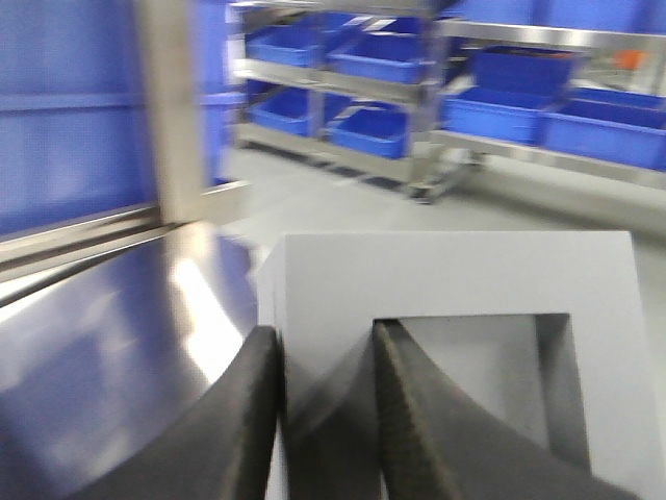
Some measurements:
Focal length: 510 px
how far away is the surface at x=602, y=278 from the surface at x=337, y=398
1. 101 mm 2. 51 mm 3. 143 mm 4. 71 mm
4. 71 mm

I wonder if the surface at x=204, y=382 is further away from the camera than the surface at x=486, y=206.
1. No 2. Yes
1. No

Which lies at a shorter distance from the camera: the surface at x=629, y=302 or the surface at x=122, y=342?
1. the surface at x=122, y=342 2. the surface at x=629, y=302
2. the surface at x=629, y=302

